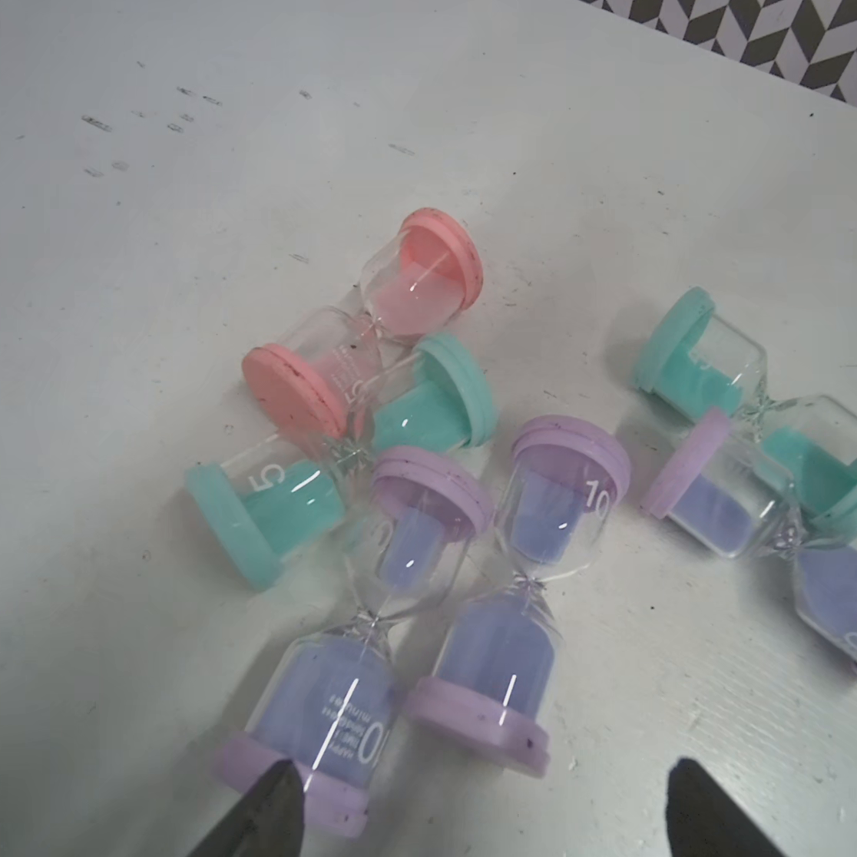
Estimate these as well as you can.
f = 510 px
Measured along the approach axis, the fingertips are short of the lilac cap located at column 451, row 709 by 3.1 cm.
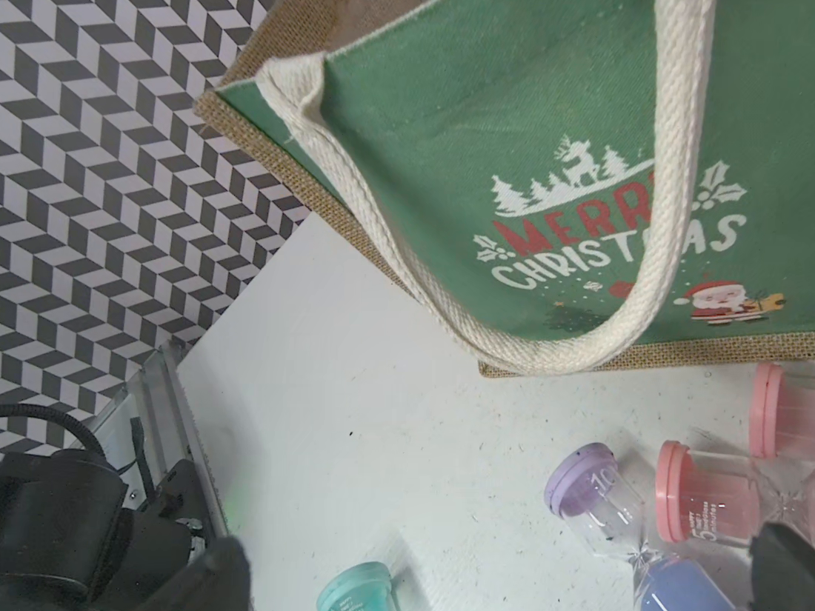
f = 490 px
Measured along the approach axis, the fingertips are short of the canvas bag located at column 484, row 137 by 10.4 cm.
